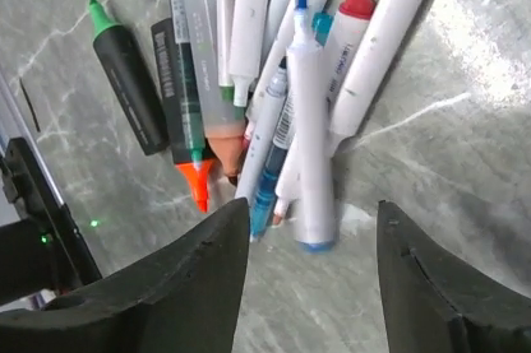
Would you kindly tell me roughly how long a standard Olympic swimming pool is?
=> A standard Olympic swimming pool is 50 metres long.
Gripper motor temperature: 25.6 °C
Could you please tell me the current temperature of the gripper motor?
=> 25.6 °C
Left of the end effector or right of it, where's the white markers at (400, 13)? Reply in plain English.
=> From the hand's current position, the white markers at (400, 13) are to the right.
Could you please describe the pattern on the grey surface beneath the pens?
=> Marble-like, with pale veins
If we only count the gripper's forward direction, how far is the white markers at (400, 13) from the fingertips? Reply in plain English.
=> Looking down the gripper's axis, the fingertips are behind the white markers at (400, 13) by 6 cm.
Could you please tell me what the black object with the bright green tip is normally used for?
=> It is normally used for marking or highlighting text on paper.
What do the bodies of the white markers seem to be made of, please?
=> Plastic
